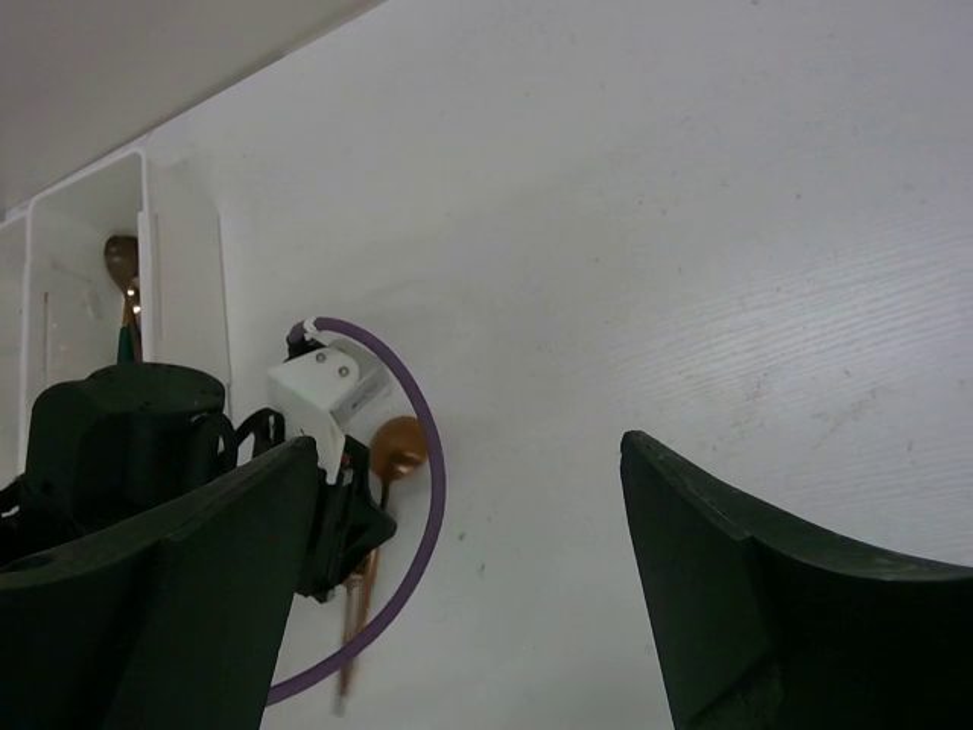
The gold spoon at <400, 449> is positioned to the gripper's left.
The axial distance from the jaws to the gold spoon at <400, 449> is sixteen centimetres.
